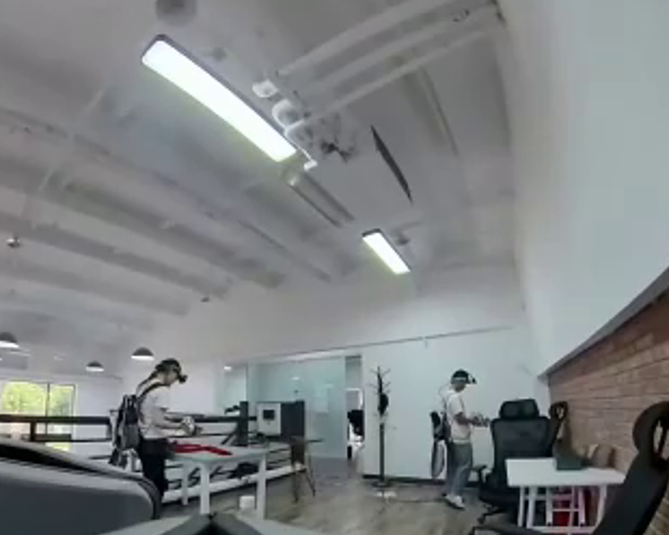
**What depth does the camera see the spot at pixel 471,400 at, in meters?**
4.443 m

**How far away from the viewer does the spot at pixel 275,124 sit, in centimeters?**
218.3 cm

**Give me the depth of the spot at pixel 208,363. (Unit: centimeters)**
540.3 cm

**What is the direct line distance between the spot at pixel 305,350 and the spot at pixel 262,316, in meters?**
1.153 m

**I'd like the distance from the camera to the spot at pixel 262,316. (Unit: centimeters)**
619.8 cm

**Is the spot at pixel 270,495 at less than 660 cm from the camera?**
Yep

